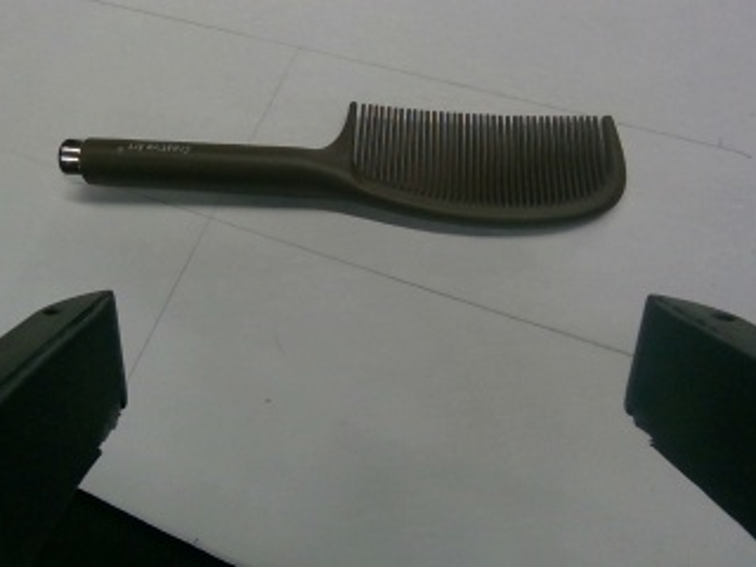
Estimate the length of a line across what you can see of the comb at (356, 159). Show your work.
True size ~ 21.6 cm
Edges: (62, 144), (624, 173)
Size in pixels = sqrt((624 - 62)**2 + (173 - 144)**2) = 563 px
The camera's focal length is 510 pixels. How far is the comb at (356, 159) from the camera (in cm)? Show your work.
Depth = focal length * true size / size in pixels = 510 * 21.6 / 563 = 19.6 cm
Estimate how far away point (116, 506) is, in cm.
17.1
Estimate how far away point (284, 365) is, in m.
0.182
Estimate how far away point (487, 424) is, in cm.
16.9
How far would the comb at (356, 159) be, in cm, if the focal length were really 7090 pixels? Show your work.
Depth = focal length * true size / size in pixels = 7090 * 21.6 / 563 = 272.0 cm
